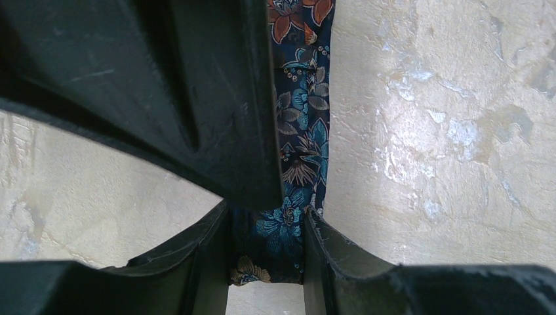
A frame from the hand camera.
How far is pixel <42, 247> from where the picture was taken in cm?
Answer:
Roughly 18.3 cm from the viewpoint.
Can you estimate how far pixel <526, 136> is from pixel <10, 129> in cm?
Answer:
That's roughly 32.3 cm.
Checking: how far is pixel <526, 136> from my camera right now in cm?
Answer:
Close to 16.0 cm.
Measure pixel <33, 170> to pixel <204, 46>, straight line. Give it in cm.
Answer:
roughly 19.4 cm
How far away from the viewer does pixel <10, 129> sit in cm?
Answer:
18.8 cm from the camera.
